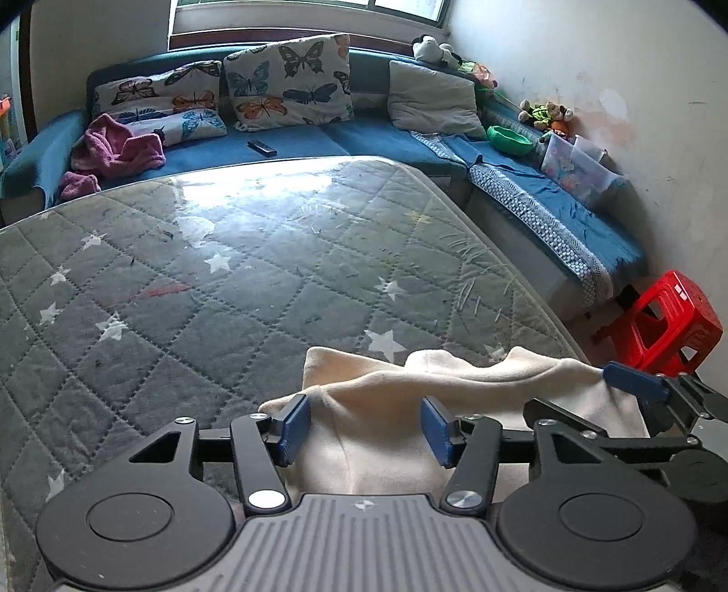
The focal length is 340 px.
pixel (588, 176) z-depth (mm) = 1313
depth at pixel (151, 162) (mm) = 894
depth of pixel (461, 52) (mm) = 1962
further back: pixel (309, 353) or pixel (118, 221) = pixel (118, 221)
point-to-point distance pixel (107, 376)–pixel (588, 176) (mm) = 1873
